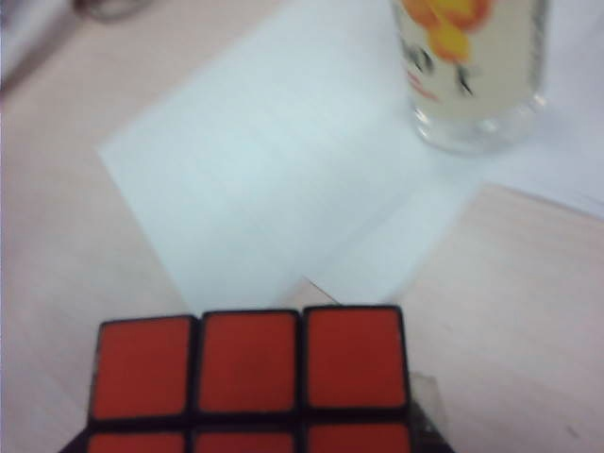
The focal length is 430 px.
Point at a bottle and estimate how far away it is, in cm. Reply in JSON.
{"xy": [473, 52], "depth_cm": 17.0}
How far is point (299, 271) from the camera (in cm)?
21.9
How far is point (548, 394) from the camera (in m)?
0.157
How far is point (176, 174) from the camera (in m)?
0.290
